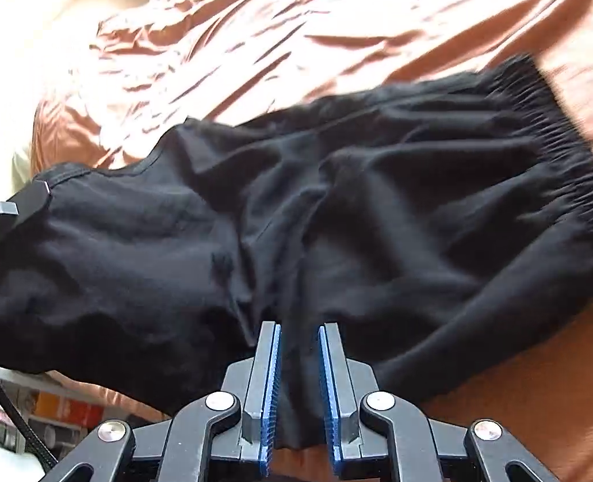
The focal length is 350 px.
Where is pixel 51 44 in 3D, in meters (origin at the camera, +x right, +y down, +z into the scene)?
(-0.946, -0.763, 0.987)

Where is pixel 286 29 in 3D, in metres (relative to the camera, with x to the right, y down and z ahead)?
(-0.014, -0.289, 0.430)

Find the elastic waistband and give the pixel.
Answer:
(571, 160)

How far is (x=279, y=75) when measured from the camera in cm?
38.1

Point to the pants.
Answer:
[358, 212]

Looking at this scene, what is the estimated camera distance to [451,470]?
0.062 meters

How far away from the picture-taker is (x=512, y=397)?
0.127m

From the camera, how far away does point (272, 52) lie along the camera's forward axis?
422 mm

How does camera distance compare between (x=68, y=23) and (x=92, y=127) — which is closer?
(x=92, y=127)

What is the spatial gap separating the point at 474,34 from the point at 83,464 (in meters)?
0.348

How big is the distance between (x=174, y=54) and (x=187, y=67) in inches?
4.39

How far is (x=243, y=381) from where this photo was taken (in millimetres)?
92

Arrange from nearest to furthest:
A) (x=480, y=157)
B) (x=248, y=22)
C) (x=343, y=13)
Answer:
1. (x=480, y=157)
2. (x=343, y=13)
3. (x=248, y=22)

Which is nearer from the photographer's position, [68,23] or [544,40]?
[544,40]

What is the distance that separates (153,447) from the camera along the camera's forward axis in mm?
65

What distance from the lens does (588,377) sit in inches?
4.28

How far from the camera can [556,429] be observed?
0.107 m

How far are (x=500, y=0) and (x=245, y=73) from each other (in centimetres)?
32.4
